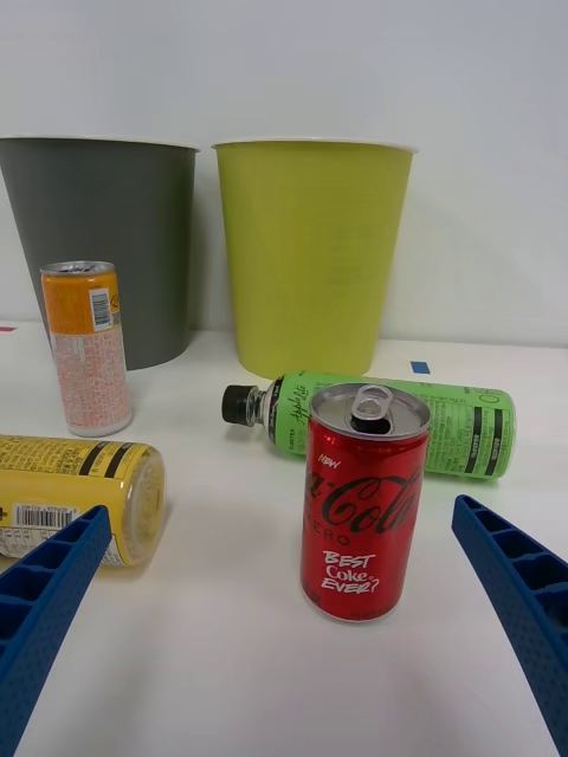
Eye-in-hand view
Q1. Which side of the photo is the green-label bottle seen at x=456, y=428 not on, left or right?
A1. left

Q2. Which side of the red can seen at x=365, y=499 needs a block so the yellow-label bottle seen at x=78, y=497 can't slide sideways into it, right or left, from the camera's view?
A2. left

Q3. After mirroring the image horizontally, which of the two has the smaller x coordinate, the green-label bottle seen at x=456, y=428 or the yellow-label bottle seen at x=78, y=497?
A3. the green-label bottle

